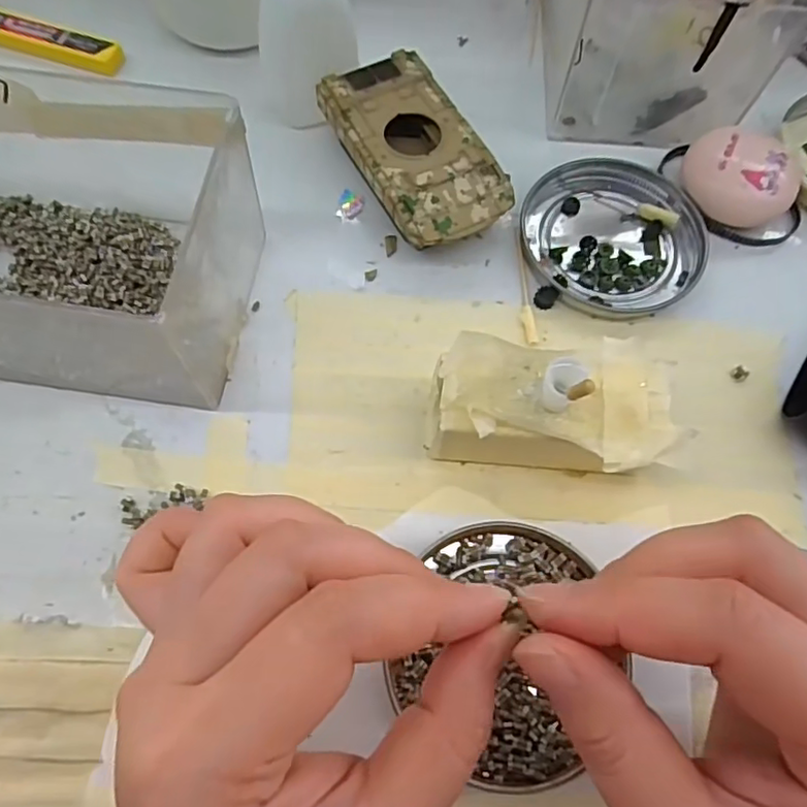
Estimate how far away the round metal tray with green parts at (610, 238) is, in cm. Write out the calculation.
Opposite edges: (520, 238), (708, 238)
Real size ≈ 8.3 cm
Size in pixels = 708 - 520 = 188 px
Focal length ≈ 620 px
Distance = focal length · real size / size in pixels = 620 · 8.3 / 188 = 27.4 cm
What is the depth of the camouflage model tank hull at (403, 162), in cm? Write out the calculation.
Opposite edges: (363, 66), (474, 235)
Real size ≈ 8.9 cm
Size in pixels = √((474 - 363)² + (235 - 66)²) = 202 px
Distance = focal length · real size / size in pixels = 620 · 8.9 / 202 = 27.3 cm
